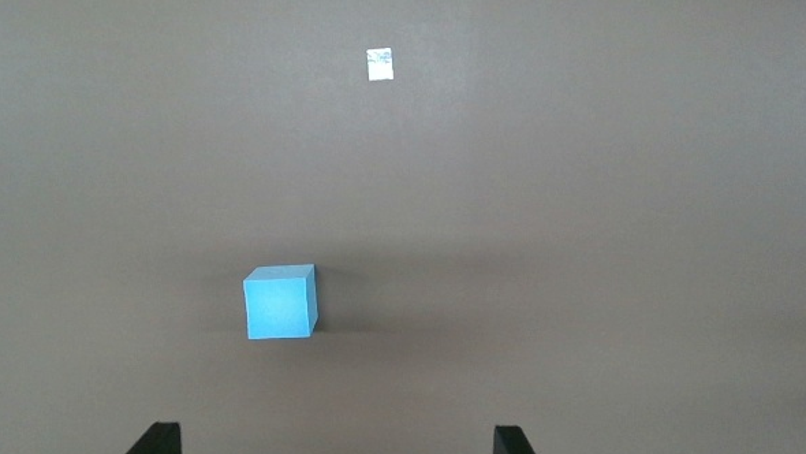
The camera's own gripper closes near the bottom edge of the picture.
In the pointing direction, the distance still to close between the jaws and the blue block is 0.34 metres.
